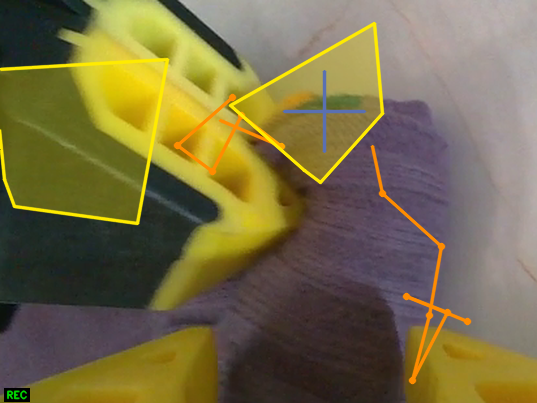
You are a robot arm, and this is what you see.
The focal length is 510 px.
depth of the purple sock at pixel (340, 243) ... 0.095 meters.
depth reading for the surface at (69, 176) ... 0.078 meters.
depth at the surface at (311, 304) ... 0.094 meters.
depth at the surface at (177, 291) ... 0.103 meters.
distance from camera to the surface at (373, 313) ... 0.094 meters.
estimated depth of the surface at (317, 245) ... 0.096 meters.
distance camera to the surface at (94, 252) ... 0.093 meters.
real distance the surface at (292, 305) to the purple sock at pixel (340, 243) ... 0.014 meters.
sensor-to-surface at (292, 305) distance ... 0.095 meters.
